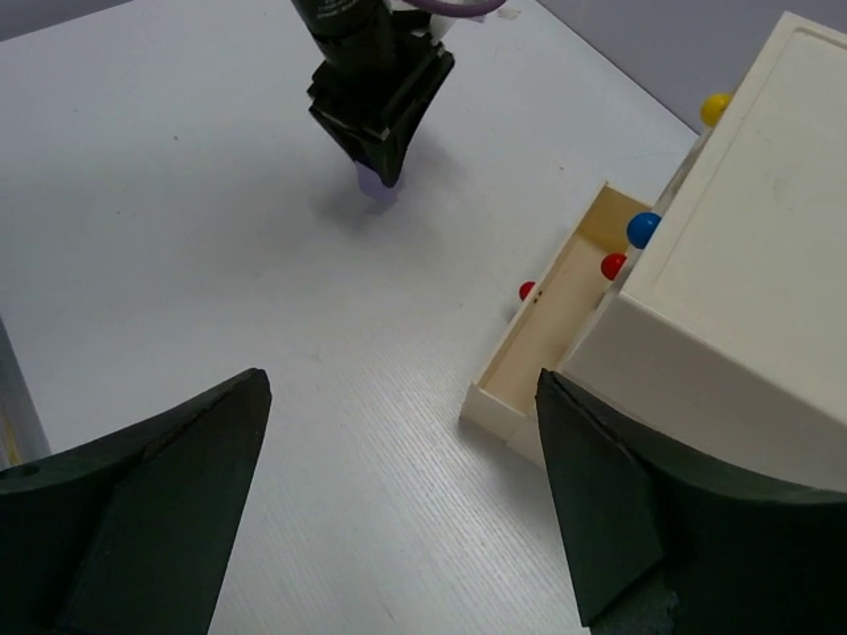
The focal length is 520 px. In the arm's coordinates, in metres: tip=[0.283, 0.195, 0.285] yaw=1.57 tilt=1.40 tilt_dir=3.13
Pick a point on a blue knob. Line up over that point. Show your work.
Blue knob: at (642, 225)
Where the gripper would land: (394, 525)
Gap right in the image: about 0.118 m
Gap up in the image: about 0.112 m
Image right, in the arm's axes = (cos(yaw), sin(yaw)) = (cos(1.57), sin(1.57)) = (0.001, 1.000)
Image up, in the arm's axes = (-sin(yaw), cos(yaw)) = (-1.000, 0.001)
Move = gap right * image right + gap up * image up = 0.118 * (0.001, 1.000) + 0.112 * (-1.000, 0.001) = (-0.112, 0.118) m
New position = tip + move = (0.283, 0.195) + (-0.112, 0.118) = (0.171, 0.313) m
Distance to move = sqrt((-0.112)^2 + 0.118^2) = 0.163 m
Lined up before moving (within 0.02 m)? 0.163 >= 0.02, so no
